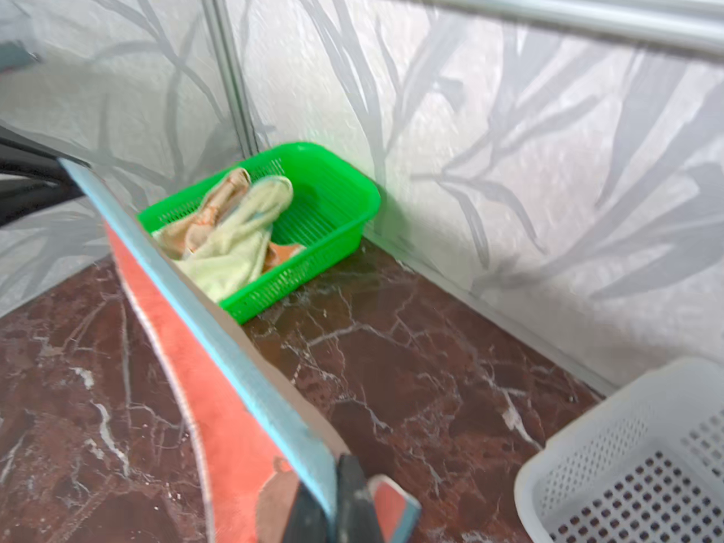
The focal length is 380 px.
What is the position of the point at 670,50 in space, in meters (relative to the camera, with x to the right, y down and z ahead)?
(0.244, -0.166, 0.323)

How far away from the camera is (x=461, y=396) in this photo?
51.0 cm

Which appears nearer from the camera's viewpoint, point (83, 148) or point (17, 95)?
point (17, 95)

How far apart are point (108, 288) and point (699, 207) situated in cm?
79.2

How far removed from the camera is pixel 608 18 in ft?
1.02

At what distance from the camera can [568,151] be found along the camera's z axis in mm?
420

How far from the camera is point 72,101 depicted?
594 mm

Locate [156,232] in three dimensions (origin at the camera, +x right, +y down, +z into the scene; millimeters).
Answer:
(-346, -61, 611)

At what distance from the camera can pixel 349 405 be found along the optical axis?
0.50 meters

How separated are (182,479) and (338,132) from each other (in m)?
0.53

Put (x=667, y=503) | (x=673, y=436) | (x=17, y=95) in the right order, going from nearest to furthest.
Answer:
(x=667, y=503) < (x=673, y=436) < (x=17, y=95)

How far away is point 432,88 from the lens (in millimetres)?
487

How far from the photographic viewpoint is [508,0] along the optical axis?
0.35m

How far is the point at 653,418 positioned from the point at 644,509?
0.09 meters

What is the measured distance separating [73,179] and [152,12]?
0.59 metres

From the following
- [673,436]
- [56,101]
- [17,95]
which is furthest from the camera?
[56,101]

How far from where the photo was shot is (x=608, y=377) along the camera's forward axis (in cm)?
54.0

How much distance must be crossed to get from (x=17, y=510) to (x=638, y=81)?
0.77 meters

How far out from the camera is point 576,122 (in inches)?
15.71

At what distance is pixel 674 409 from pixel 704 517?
97 millimetres

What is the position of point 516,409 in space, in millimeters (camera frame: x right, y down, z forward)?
(187, 158, 500)

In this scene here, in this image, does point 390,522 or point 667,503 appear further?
point 667,503

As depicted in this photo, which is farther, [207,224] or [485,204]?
[207,224]
